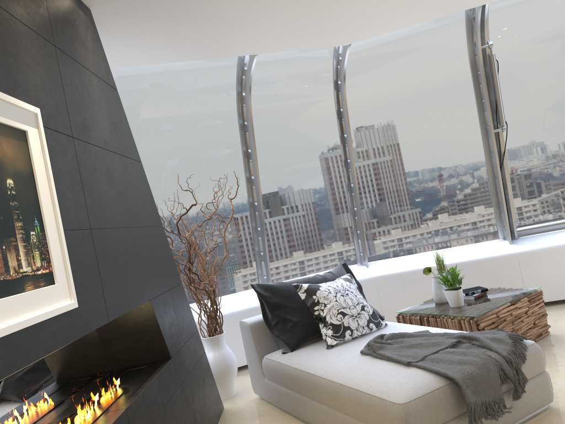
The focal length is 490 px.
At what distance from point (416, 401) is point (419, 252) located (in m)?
3.66

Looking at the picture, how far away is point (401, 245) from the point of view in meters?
6.06

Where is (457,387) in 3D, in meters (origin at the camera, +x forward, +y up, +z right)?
(2.67, -0.96, 0.96)

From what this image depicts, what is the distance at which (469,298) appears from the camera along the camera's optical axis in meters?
4.45

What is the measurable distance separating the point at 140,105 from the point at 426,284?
3638 millimetres

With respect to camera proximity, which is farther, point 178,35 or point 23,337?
point 178,35

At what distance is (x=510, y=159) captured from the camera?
551cm

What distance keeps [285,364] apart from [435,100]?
3.44m

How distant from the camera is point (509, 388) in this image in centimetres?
285

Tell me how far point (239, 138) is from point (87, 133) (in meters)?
2.98

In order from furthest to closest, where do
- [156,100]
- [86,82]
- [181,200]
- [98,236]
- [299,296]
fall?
[181,200], [156,100], [299,296], [86,82], [98,236]

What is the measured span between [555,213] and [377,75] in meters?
2.58

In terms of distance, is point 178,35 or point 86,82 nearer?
point 86,82

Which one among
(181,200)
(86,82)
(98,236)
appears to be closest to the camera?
(98,236)

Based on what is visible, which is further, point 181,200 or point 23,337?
point 181,200

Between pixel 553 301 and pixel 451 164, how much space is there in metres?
1.87

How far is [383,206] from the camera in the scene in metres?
5.95

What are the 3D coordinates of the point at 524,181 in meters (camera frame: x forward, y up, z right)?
(5.55, 0.34, 2.75)

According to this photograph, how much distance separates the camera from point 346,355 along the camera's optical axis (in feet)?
11.2

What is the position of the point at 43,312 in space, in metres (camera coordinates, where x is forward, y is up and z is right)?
(1.68, -0.35, -0.82)

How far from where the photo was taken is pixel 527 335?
13.6ft

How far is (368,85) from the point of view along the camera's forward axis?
5.54 metres

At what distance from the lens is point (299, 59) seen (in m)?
5.19
